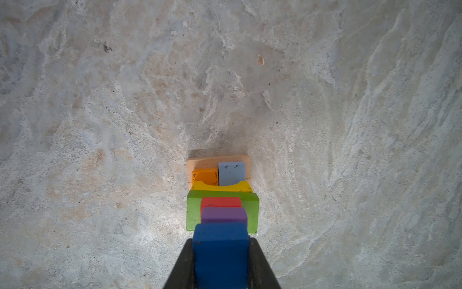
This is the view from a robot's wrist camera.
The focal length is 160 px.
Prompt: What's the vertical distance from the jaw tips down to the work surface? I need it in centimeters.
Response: 11.4 cm

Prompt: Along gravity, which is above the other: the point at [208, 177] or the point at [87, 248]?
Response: the point at [208, 177]

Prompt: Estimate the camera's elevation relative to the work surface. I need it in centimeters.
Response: 20.1 cm

